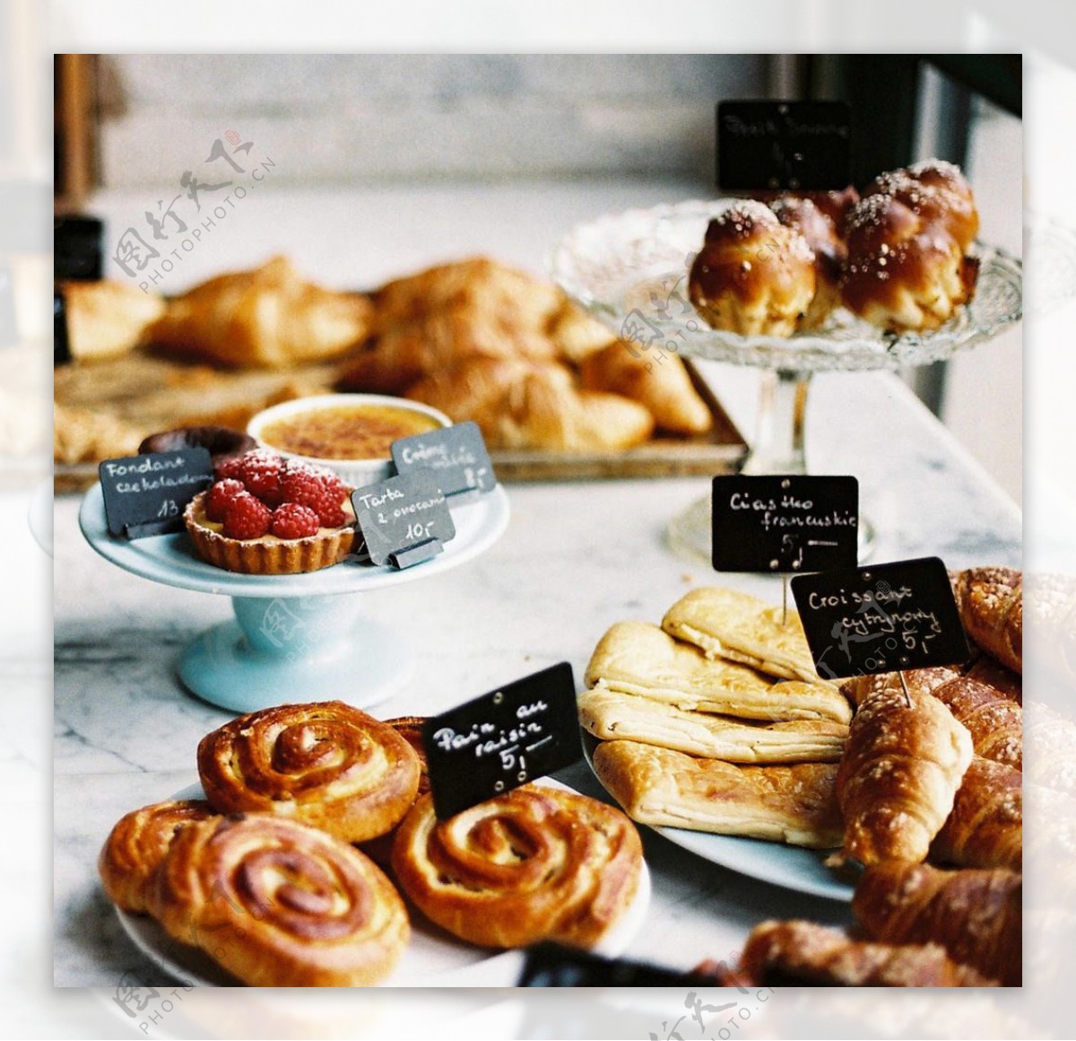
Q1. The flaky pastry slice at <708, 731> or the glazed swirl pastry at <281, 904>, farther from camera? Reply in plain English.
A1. In terms of distance to the camera, between the flaky pastry slice at <708, 731> and the glazed swirl pastry at <281, 904> the larger belongs to the flaky pastry slice.

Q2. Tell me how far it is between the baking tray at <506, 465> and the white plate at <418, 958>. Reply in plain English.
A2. Measured in 3D, the distance from the baking tray at <506, 465> to the white plate at <418, 958> is 551 mm.

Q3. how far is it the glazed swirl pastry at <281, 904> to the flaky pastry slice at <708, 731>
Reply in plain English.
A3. A straight line from the glazed swirl pastry at <281, 904> to the flaky pastry slice at <708, 731> would be 245 mm long.

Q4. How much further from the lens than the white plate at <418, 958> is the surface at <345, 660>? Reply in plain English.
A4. From the camera, the surface at <345, 660> is more distant than the white plate at <418, 958> by 236 mm.

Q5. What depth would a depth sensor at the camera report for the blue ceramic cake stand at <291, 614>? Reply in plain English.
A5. The camera depth at the blue ceramic cake stand at <291, 614> is 1148 mm.

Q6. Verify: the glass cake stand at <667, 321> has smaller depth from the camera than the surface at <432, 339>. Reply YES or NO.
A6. YES

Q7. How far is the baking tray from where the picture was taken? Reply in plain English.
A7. The distance between the lens and the baking tray is 1443 mm.

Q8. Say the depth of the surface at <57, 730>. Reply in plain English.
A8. The surface at <57, 730> lies at roughly 1132 mm from the camera.

